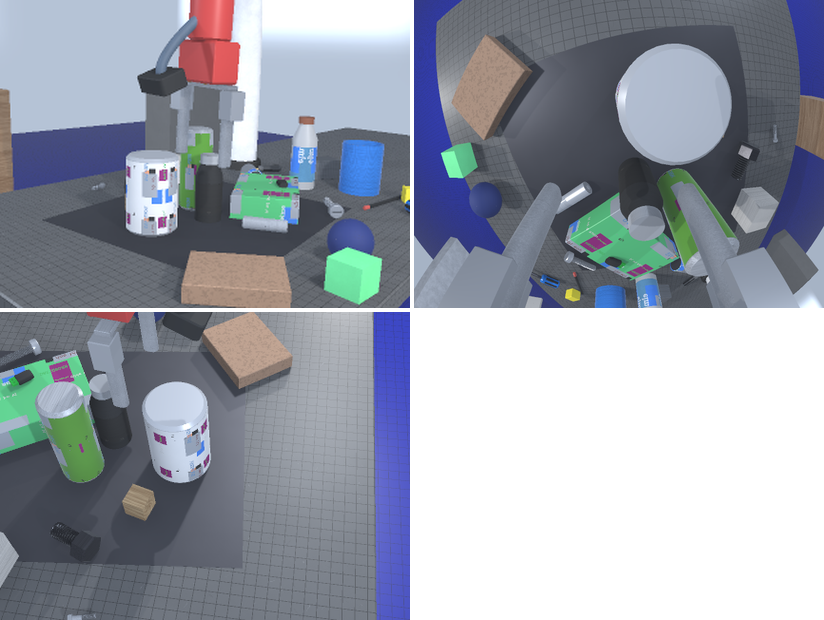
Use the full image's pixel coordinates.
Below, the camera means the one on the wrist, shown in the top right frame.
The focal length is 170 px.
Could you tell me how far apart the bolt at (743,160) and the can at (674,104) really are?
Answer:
Estimated: 19.2 cm.
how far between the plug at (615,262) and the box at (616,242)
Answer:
I get 4.2 cm.
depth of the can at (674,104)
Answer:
Estimated at 8.9 cm.
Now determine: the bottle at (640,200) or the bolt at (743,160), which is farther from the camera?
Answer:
The bolt is the farther one.
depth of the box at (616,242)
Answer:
22.4 cm, roughly.
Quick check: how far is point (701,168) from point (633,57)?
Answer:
About 17.3 cm apart.
